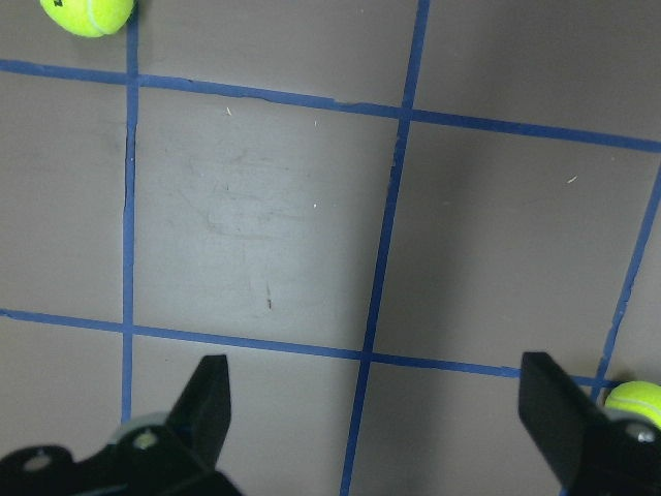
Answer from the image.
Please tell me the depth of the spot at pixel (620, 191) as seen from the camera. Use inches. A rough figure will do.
17 inches, roughly.
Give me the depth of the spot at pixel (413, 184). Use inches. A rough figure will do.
Close to 17 inches.
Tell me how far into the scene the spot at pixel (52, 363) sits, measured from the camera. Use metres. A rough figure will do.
Close to 0.49 metres.
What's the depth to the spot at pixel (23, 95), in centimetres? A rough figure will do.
42 centimetres, roughly.
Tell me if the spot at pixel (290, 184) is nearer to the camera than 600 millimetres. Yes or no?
Yes
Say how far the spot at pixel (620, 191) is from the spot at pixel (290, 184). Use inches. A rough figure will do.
About 12 inches.
